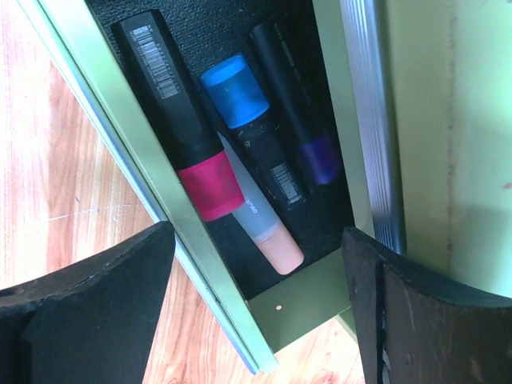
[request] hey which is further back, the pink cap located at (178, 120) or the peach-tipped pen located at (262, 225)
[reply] the peach-tipped pen
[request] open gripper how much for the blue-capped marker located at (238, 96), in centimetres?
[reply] approximately 2.6 centimetres
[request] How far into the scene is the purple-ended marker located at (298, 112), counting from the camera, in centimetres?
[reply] approximately 20.2 centimetres
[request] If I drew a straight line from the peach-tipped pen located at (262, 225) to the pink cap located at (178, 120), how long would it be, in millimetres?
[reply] approximately 90 millimetres
